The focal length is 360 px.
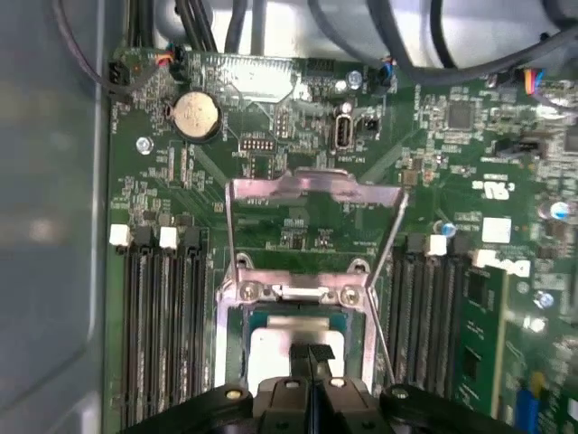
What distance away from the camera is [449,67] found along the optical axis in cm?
17.4

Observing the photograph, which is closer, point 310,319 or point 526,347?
point 310,319

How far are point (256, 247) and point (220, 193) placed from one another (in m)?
0.03

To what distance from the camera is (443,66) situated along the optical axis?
17.8 cm

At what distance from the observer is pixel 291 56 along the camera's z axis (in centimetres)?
18.0

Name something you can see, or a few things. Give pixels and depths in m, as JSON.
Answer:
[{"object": "socket", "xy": [298, 293], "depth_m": 0.166}, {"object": "motherboard", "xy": [270, 118], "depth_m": 0.167}]

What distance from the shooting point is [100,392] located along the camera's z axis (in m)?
0.17

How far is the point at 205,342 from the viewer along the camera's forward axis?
17.0 centimetres

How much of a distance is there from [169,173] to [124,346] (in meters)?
0.09

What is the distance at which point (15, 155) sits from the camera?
0.363ft

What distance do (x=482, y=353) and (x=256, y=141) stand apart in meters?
0.14

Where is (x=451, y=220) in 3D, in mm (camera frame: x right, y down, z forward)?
(80, -1, 173)

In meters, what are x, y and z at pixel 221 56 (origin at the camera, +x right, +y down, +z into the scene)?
(-0.030, -0.077, 0.165)

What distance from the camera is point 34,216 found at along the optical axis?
121mm

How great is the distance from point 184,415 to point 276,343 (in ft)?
0.23

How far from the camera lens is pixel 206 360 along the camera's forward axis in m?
0.17
